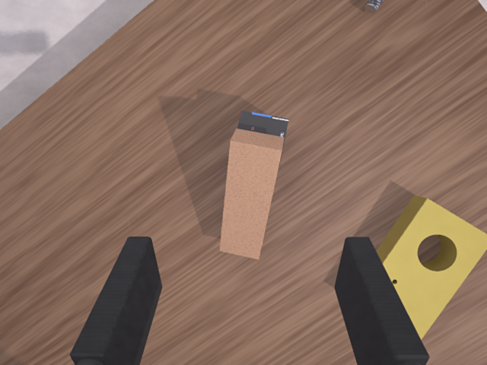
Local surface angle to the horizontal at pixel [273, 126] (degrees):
0 deg
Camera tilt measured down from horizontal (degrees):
84 deg
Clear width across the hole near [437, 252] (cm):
3.7 cm
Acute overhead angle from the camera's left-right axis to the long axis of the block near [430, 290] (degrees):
58 deg
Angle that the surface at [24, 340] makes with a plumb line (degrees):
90 deg
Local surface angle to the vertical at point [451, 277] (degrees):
90 deg
